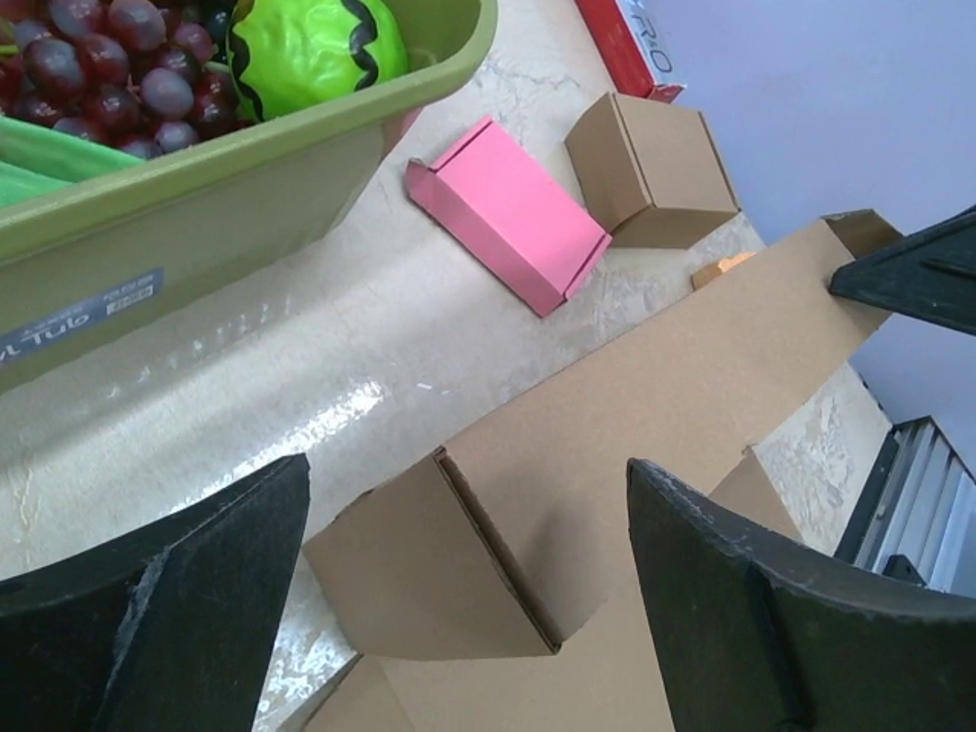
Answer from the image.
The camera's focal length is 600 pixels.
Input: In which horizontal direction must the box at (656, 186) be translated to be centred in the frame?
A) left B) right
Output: A
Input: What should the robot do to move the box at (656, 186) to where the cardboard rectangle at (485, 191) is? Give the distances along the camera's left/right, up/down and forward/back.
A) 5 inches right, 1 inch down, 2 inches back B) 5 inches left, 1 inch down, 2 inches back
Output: B
